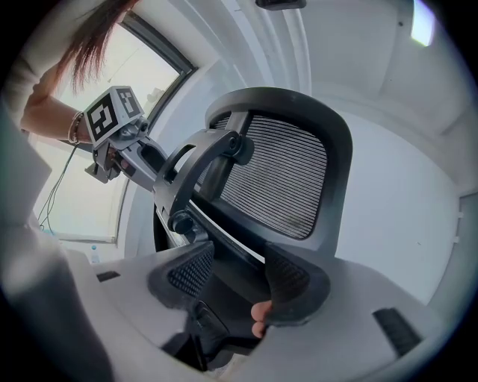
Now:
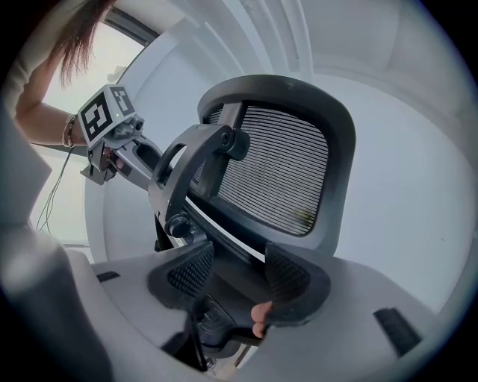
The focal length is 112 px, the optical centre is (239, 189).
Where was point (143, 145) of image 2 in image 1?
moved
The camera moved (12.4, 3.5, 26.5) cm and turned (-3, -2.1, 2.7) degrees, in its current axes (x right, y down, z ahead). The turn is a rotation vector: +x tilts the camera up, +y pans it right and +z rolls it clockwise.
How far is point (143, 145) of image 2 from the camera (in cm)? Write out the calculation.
Match in image 1: it moved, so can't triangulate
Depth by eye ≈ 16.4 cm
